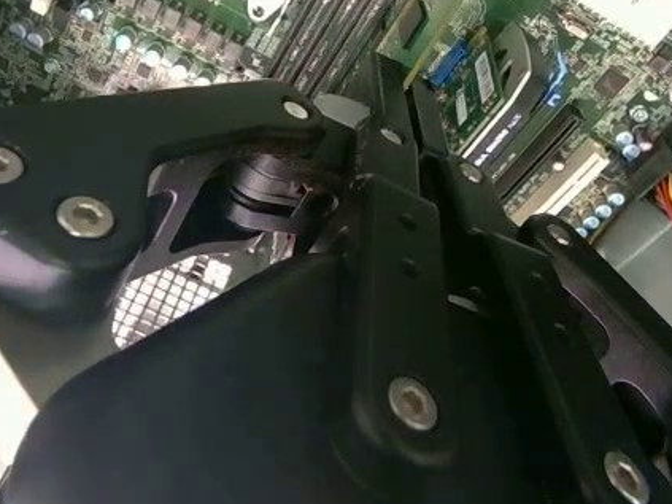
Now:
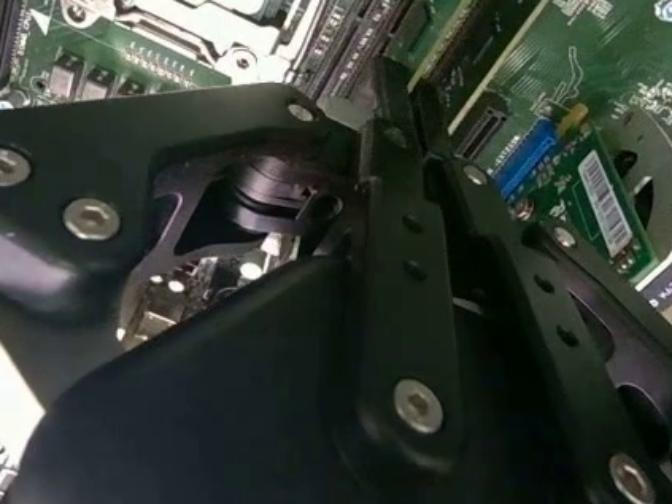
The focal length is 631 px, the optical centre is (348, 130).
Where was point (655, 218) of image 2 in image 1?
[508, 81]
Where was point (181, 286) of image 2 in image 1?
hidden
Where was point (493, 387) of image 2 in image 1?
on the gripper
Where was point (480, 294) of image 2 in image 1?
on the gripper
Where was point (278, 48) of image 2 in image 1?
out of view
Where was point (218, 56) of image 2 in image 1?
out of view
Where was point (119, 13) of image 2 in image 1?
out of view
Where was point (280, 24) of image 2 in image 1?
out of view
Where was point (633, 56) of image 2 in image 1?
out of view
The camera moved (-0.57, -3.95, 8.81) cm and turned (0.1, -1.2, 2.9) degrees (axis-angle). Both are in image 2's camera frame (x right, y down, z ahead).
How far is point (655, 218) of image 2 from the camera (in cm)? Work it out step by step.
In image 1: (508, 81)
Lens distortion: small
With the camera's turn undone = (508, 81) rotated by (-0.1, 1.2, -2.9) degrees = (519, 73)
Parallax in y = 73 - 218 = -145 px
Pixels from centre = 73 - 130 = -57 px
Depth = (focal length * move down - pixels from centre * move ahead) / parallax = (631 * (-3.95) - (-57) * 8.81) / (-145) = (-2492.45 - (-502.17)) / (-145) = -1990.28 / (-145) = 13.7 cm
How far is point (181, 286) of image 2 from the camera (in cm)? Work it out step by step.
In image 1: hidden, so can't triangulate
Estimated depth ≈ 23.6 cm
